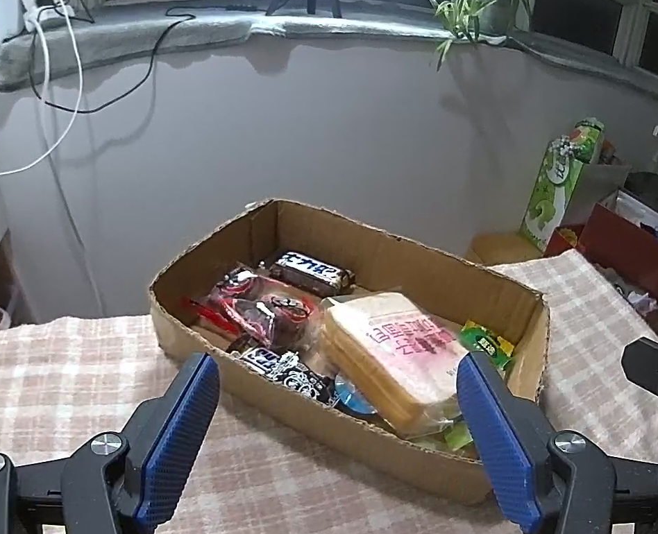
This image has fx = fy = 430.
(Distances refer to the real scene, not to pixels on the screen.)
distance from pixel (587, 266) to pixel (609, 154) is roughly 565mm
Along the camera's viewing axis, pixel (99, 382) is 274mm out.
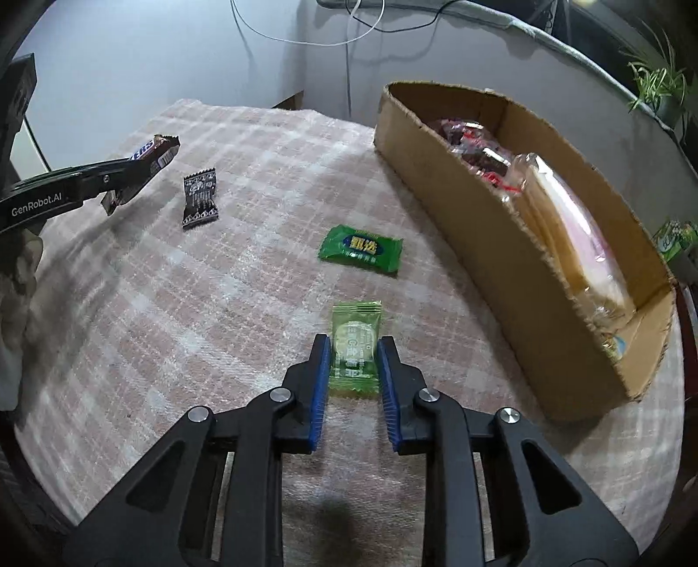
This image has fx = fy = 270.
distance from pixel (152, 321) to pixel (328, 322) is roughly 103mm
Along the camera's viewing axis, pixel (246, 63) is 375mm out.
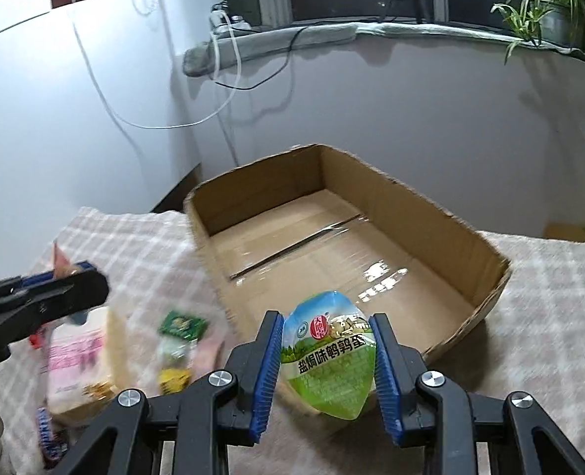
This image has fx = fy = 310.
distance from pixel (288, 468) to pixel (130, 178) is roughly 631mm
Along the camera's viewing axis, pixel (401, 150) is 621mm out.
